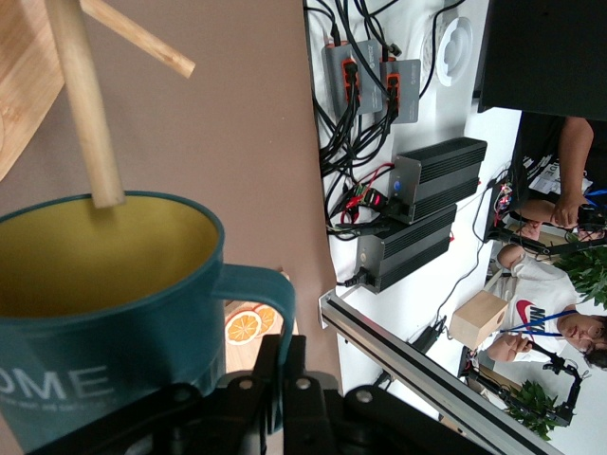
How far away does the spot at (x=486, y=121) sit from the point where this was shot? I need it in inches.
33
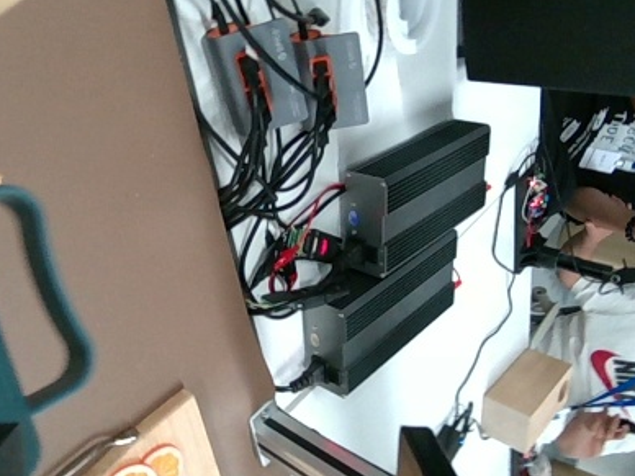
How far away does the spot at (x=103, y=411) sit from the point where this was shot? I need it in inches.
21
